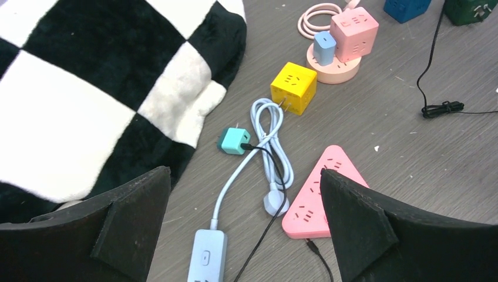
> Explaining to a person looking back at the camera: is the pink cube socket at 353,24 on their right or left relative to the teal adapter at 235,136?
left
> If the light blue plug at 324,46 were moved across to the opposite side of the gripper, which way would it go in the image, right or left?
left
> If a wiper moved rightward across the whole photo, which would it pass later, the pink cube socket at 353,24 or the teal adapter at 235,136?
the pink cube socket
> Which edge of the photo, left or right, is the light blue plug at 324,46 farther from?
left
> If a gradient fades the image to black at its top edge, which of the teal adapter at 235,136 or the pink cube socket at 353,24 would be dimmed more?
the pink cube socket
